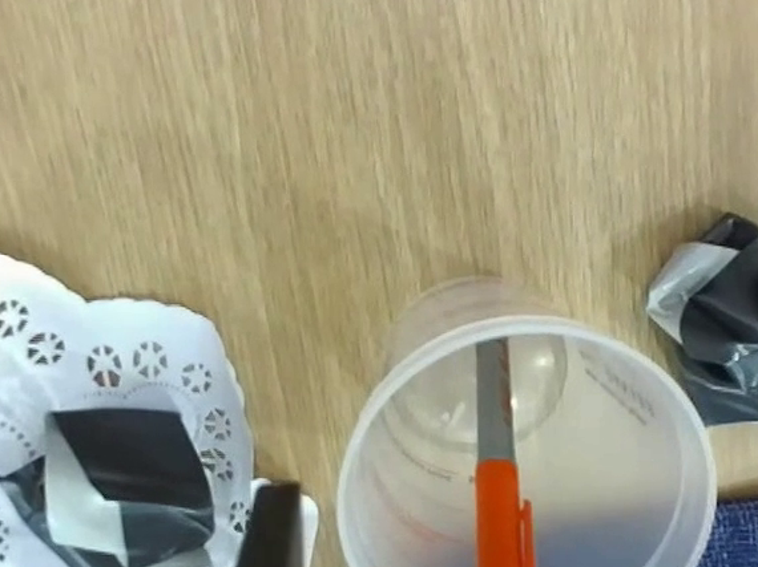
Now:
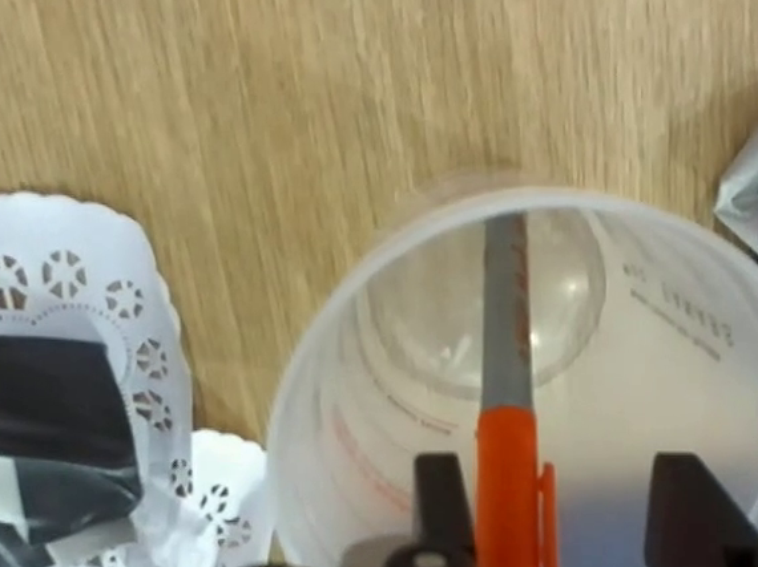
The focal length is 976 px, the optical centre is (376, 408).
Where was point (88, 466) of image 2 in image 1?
[176, 508]
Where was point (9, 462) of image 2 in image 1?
[116, 505]
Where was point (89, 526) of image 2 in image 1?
[174, 555]
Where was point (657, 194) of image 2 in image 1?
[604, 296]
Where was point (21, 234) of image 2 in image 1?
[119, 329]
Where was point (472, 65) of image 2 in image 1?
[464, 204]
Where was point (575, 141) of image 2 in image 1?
[541, 258]
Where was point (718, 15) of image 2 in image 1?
[644, 167]
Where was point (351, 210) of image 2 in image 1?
[372, 309]
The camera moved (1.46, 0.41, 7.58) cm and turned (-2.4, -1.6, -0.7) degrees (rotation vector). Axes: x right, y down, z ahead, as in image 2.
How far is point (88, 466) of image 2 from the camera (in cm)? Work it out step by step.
Match in image 1: (176, 508)
Lens distortion: small
Without the rotation = (176, 508) rotated by (2.4, 1.6, 0.7) degrees = (204, 464)
Disparity in x = 204 - 88 = 116 px
Pixels from centre = 204 - 376 = -172 px
Depth = (focal length × move right - pixels from centre × move ahead) / disparity = (976 × 1.46 - (-172) × 7.58) / 116 = (1424.96 - (-1303.76)) / 116 = 2728.72 / 116 = 23.5 cm
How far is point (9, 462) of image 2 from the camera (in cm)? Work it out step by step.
Match in image 1: (116, 505)
Lens distortion: small
Without the rotation = (116, 505) rotated by (2.4, 1.6, 0.7) degrees = (145, 460)
Disparity in x = 145 - 9 = 136 px
Pixels from centre = 145 - 376 = -231 px
Depth = (focal length × move right - pixels from centre × move ahead) / disparity = (976 × 1.46 - (-231) × 7.58) / 136 = (1424.96 - (-1750.98)) / 136 = 3175.94 / 136 = 23.4 cm
